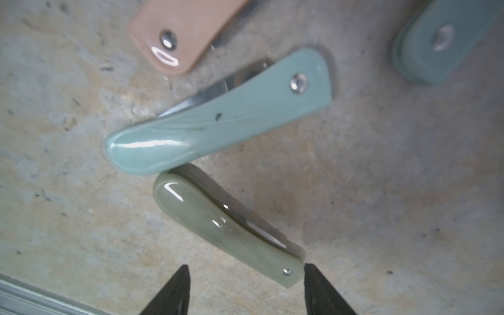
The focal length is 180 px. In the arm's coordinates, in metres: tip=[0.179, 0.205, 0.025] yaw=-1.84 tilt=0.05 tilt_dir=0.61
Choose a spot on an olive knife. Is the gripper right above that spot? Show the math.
Olive knife: pixel (226, 231)
Spot straight below the gripper: (250, 256)
Error right in the picture ≈ -0.013 m
Error up in the picture ≈ 0.017 m
Picture right, in the arm's axes = (cos(yaw), sin(yaw)) = (cos(-1.84), sin(-1.84)) = (-0.266, -0.964)
Picture up, in the arm's axes = (-sin(yaw), cos(yaw)) = (0.964, -0.266)
Move = error right · picture right + error up · picture up = -0.013 · (-0.266, -0.964) + 0.017 · (0.964, -0.266) = (0.020, 0.008) m
Goal = tip + move = (0.179, 0.205) + (0.020, 0.008) = (0.199, 0.213) m
Length of the move = √(0.020² + 0.008²) = 0.022 m
Lined up (within 0.02 m)? 0.022 ≥ 0.02, so no
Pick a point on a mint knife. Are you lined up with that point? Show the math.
Mint knife: pixel (218, 128)
Spot straight below the gripper: (250, 256)
Error right in the picture ≈ -0.014 m
Error up in the picture ≈ 0.069 m
Picture right, in the arm's axes = (cos(yaw), sin(yaw)) = (cos(-1.84), sin(-1.84)) = (-0.266, -0.964)
Picture up, in the arm's axes = (-sin(yaw), cos(yaw)) = (0.964, -0.266)
Move = error right · picture right + error up · picture up = -0.014 · (-0.266, -0.964) + 0.069 · (0.964, -0.266) = (0.070, -0.005) m
Goal = tip + move = (0.179, 0.205) + (0.070, -0.005) = (0.249, 0.200) m
Length of the move = √(0.070² + (-0.005)²) = 0.070 m
Lined up (within 0.02 m)? 0.070 ≥ 0.02, so no
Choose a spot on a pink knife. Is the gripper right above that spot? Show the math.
Pink knife: pixel (179, 32)
Spot straight below the gripper: (250, 256)
Error right in the picture ≈ -0.025 m
Error up in the picture ≈ 0.099 m
Picture right, in the arm's axes = (cos(yaw), sin(yaw)) = (cos(-1.84), sin(-1.84)) = (-0.266, -0.964)
Picture up, in the arm's axes = (-sin(yaw), cos(yaw)) = (0.964, -0.266)
Move = error right · picture right + error up · picture up = -0.025 · (-0.266, -0.964) + 0.099 · (0.964, -0.266) = (0.102, -0.002) m
Goal = tip + move = (0.179, 0.205) + (0.102, -0.002) = (0.281, 0.203) m
Length of the move = √(0.102² + (-0.002)²) = 0.102 m
Lined up (within 0.02 m)? 0.102 ≥ 0.02, so no
